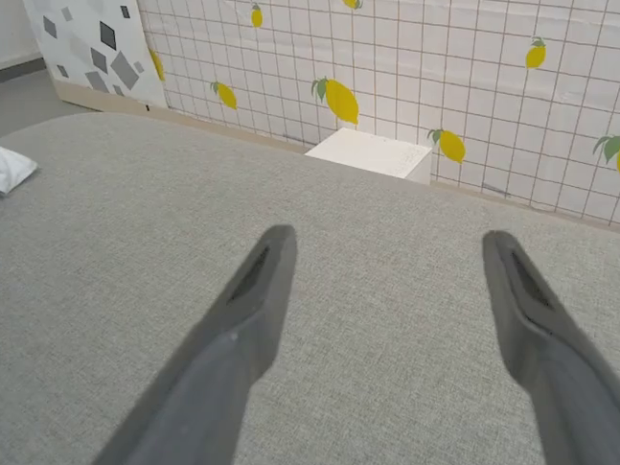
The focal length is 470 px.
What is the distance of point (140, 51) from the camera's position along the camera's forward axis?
51.81 inches

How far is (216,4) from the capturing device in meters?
1.080

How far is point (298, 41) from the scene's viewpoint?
100.6cm

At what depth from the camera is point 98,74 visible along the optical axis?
1490 mm

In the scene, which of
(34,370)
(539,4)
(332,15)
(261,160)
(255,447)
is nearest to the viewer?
(255,447)

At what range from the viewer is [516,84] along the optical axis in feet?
2.568

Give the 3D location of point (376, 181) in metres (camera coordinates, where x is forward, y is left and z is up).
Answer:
(0.431, -0.061, 0.047)

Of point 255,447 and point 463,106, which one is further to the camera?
point 463,106

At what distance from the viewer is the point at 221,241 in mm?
362

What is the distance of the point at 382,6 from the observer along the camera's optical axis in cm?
85.0

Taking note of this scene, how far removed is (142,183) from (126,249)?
10.6 centimetres

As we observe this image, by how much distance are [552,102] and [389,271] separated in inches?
24.63

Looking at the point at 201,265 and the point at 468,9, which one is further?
the point at 468,9

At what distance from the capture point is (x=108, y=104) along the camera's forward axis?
155.3 centimetres

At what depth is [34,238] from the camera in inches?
15.19

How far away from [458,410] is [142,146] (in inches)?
16.86

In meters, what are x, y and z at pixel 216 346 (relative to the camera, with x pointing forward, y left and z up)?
(0.078, 0.014, -0.018)

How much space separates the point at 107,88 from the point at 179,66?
1.198 ft

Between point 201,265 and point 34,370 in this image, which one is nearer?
point 34,370

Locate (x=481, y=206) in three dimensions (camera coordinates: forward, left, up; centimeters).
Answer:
(39.7, -14.9, 2.2)

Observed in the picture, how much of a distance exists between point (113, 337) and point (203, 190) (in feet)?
0.552

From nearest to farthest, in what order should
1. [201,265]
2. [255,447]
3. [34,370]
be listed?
[255,447] < [34,370] < [201,265]

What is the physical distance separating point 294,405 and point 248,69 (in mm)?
1019
